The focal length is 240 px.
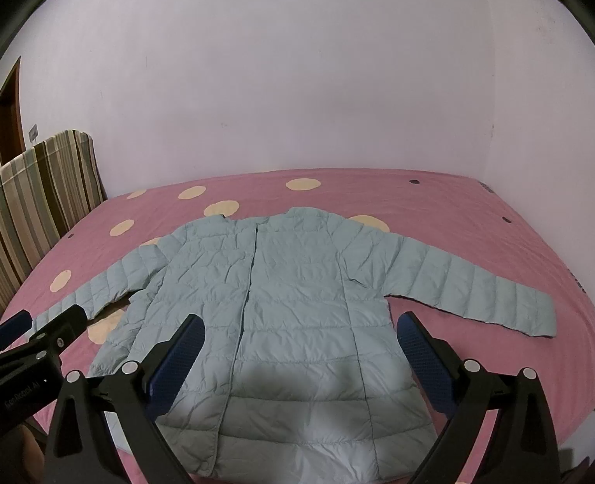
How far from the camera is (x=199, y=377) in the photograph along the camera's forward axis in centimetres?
22.2

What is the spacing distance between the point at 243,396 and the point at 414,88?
0.847 metres

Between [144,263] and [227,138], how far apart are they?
0.522 m

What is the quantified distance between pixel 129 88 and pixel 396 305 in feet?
3.542

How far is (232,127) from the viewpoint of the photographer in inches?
28.01

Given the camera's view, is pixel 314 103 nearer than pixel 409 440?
No

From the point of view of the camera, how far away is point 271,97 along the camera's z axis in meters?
0.644

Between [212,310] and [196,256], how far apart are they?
134mm

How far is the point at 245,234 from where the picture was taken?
1.449 feet

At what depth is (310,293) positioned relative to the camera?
0.324m

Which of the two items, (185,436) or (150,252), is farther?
(150,252)

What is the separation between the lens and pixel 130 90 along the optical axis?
617 millimetres

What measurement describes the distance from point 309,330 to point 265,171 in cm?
64.0

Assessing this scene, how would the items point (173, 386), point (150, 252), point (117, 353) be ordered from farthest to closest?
point (150, 252) > point (117, 353) > point (173, 386)

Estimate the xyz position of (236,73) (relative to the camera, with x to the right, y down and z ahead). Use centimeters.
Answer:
(-19.1, -52.5, 60.1)

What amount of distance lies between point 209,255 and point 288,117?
51.0cm

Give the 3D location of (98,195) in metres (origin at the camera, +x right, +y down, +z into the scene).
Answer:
(-0.987, -0.244, 0.879)

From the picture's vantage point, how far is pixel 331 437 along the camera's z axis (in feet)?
0.554

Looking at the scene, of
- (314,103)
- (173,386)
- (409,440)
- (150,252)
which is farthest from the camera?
(314,103)

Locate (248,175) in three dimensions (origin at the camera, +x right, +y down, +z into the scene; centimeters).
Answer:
(-15.8, -21.7, 75.1)

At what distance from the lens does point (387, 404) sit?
19.1 cm

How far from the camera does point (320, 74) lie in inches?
23.24

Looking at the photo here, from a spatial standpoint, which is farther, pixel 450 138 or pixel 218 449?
pixel 450 138
